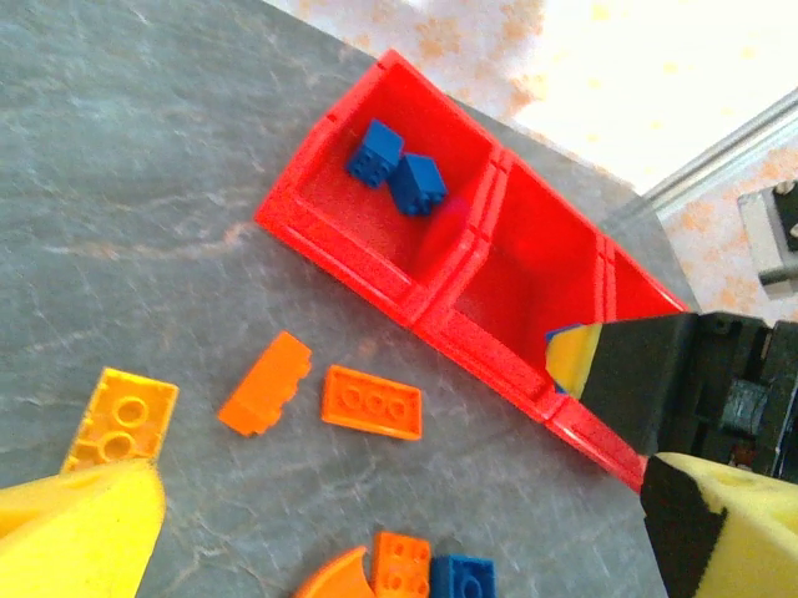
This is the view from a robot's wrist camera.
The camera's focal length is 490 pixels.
Relative to where the gripper currently aims, the blue block @ (378,155) lies 17 millimeters left and 8 millimeters up.
To be in line with the small blue brick @ (417,186), the fingertips should slide 13 millimeters right.
Laterally, the small orange brick @ (362,401) lies away from the gripper tips by 22 millimeters left.
Moving straight along its axis, the tool tip reaches the level of the small blue brick @ (417,186) after 321 millimeters.
